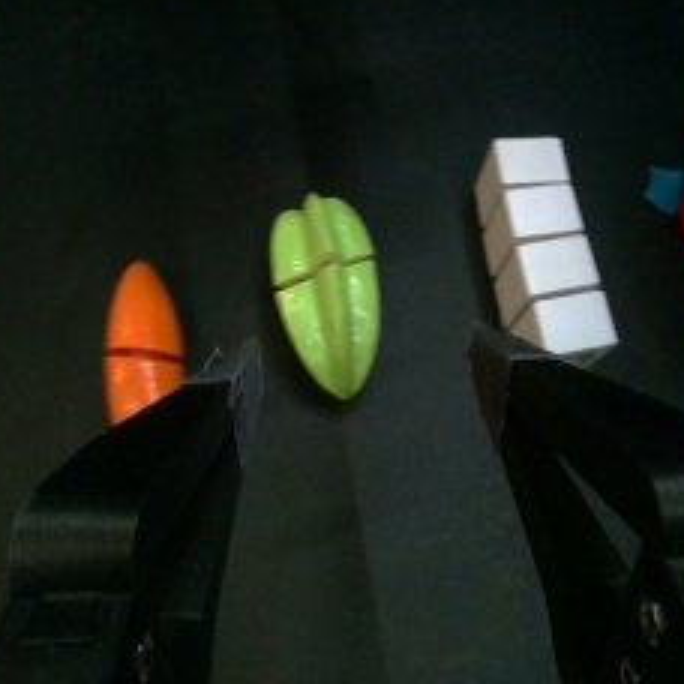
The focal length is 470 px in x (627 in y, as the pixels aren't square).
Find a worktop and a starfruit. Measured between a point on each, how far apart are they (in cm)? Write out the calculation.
Worktop: at (409, 37), depth ≈ 31.5 cm
Starfruit: at (325, 298), depth ≈ 21.5 cm
Difference in the image plane ≈ 14.1 cm
Depth difference = 31.5 − 21.5 = 10.0 cm
Total distance = √(difference in the image plane² + depth difference²) = √(14.1² + 10.0²) = 17.3 cm
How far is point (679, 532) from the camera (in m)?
0.071
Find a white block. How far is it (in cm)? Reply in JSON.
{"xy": [547, 247], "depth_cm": 22.8}
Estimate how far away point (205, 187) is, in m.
0.272
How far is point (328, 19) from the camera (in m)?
0.318
